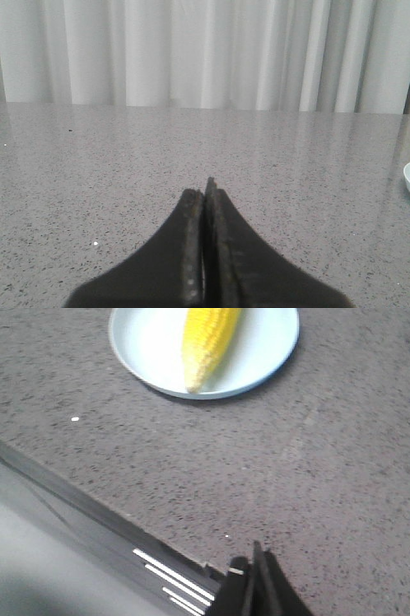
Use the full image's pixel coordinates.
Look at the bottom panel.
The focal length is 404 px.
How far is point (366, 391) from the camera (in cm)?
39.0
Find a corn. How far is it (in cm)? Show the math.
Pixel: (209, 328)
Edge pixels: (183, 329), (230, 343)
Size in pixels = sqrt((230 - 183)**2 + (343 - 329)**2) = 49 px
Real size ~ 4.5 cm
Depth = focal length * real size / size in pixels = 404 * 4.5 / 49 = 37.1 cm
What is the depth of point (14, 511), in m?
1.220
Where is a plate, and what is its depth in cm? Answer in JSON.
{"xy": [267, 344], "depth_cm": 41.1}
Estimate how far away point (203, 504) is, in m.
0.332
